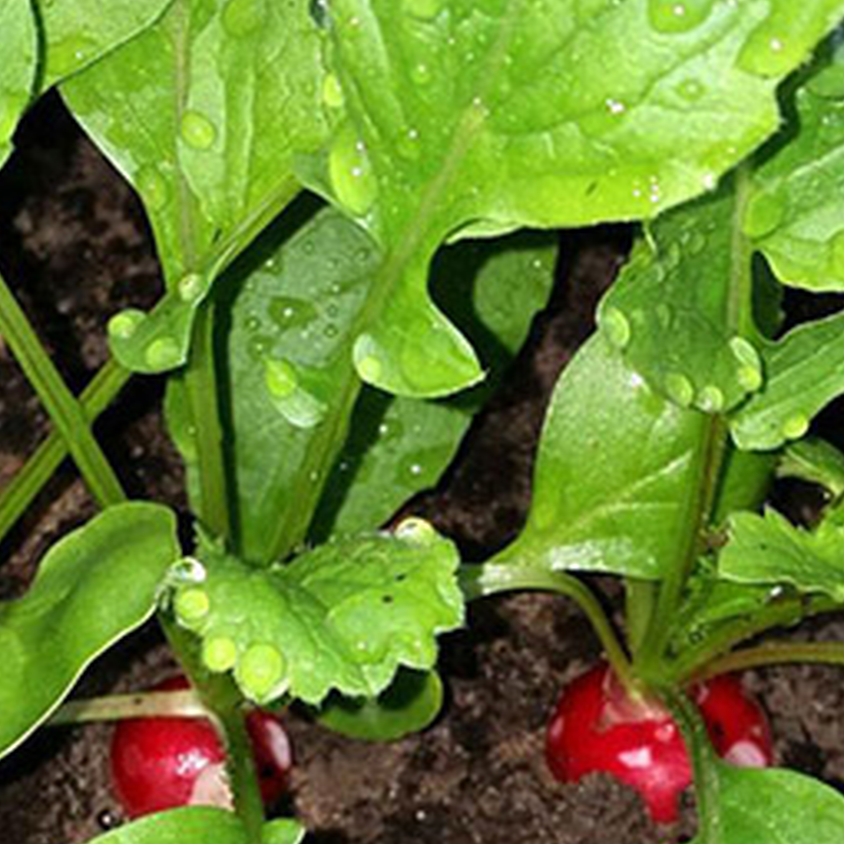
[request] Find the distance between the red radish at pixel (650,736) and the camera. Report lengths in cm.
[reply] 34.1 cm
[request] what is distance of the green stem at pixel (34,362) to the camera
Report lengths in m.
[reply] 0.311 m
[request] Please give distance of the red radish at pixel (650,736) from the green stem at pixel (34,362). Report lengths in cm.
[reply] 8.5 cm
